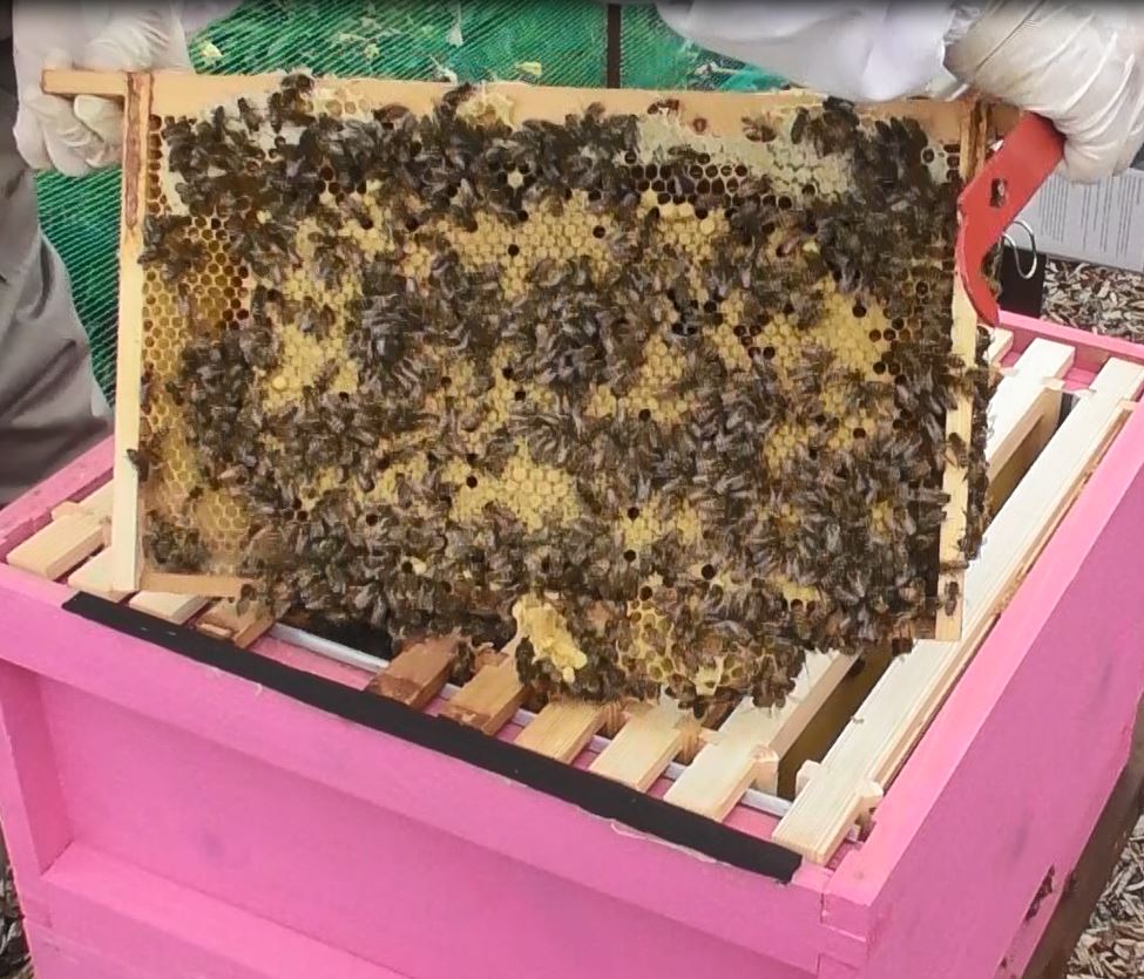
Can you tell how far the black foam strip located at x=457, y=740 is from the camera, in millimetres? roughly 899 millimetres
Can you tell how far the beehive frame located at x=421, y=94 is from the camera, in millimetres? roughly 896 millimetres
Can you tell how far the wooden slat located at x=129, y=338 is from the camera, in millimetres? roughly 939 millimetres
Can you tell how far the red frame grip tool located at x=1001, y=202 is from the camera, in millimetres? roughly 853 millimetres
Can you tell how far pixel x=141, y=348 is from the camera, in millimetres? roughly 941 millimetres
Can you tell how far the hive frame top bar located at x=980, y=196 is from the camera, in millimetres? roughly 847 millimetres
